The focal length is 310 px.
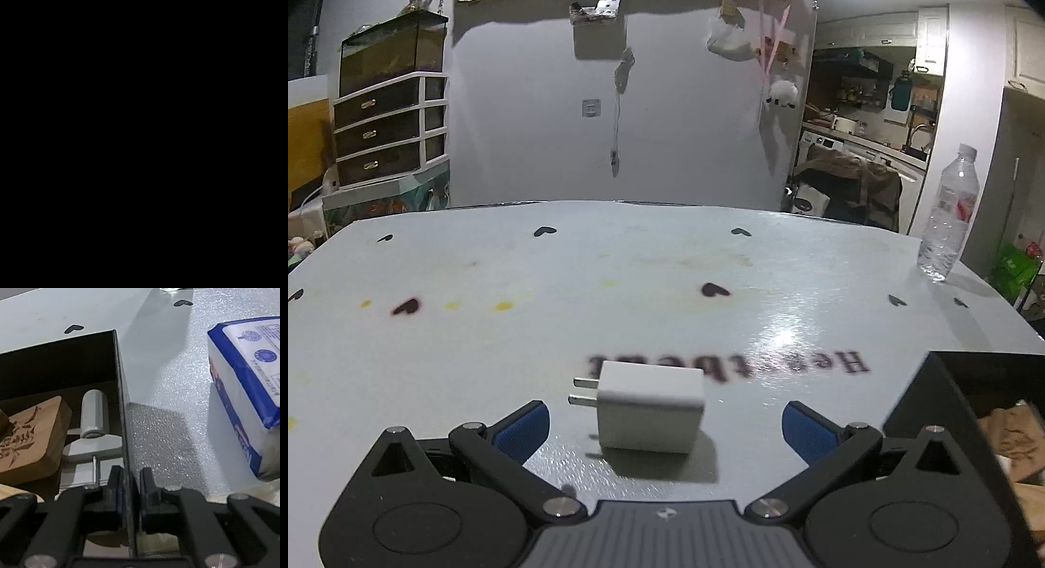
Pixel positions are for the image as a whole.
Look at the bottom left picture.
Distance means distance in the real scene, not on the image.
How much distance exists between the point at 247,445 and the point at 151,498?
111 millimetres

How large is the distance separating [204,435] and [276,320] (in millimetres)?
112

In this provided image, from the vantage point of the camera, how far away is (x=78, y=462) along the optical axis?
0.195 m

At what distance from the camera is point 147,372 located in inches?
11.43

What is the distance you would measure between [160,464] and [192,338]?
17.7cm

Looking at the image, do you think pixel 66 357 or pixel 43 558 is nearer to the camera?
pixel 43 558

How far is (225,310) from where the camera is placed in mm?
370

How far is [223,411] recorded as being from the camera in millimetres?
236

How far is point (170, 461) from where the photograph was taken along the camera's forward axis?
0.208m

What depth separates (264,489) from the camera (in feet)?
0.572

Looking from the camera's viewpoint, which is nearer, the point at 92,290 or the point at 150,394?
the point at 150,394

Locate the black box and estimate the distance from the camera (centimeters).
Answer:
(11,368), 22.7 centimeters

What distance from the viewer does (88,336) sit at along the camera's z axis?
0.216 metres

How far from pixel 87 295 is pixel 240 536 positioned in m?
0.499

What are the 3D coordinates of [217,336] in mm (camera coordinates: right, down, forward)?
(59, -69, 222)

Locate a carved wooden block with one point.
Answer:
(28, 442)

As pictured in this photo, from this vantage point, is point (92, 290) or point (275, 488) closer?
point (275, 488)

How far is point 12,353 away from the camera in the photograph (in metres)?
0.218

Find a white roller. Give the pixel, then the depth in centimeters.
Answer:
[95, 413], 21.1 centimeters

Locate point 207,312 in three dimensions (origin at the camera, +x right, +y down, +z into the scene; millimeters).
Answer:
(87, -147, 371)
